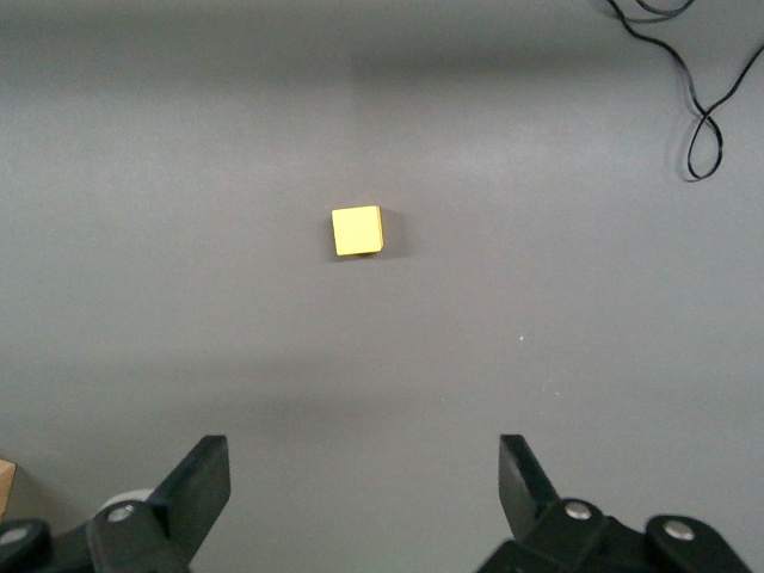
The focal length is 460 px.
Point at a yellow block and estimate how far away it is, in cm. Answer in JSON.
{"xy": [359, 223], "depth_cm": 50.9}
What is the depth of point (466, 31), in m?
0.52
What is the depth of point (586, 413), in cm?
58.3
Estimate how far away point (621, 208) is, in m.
0.54
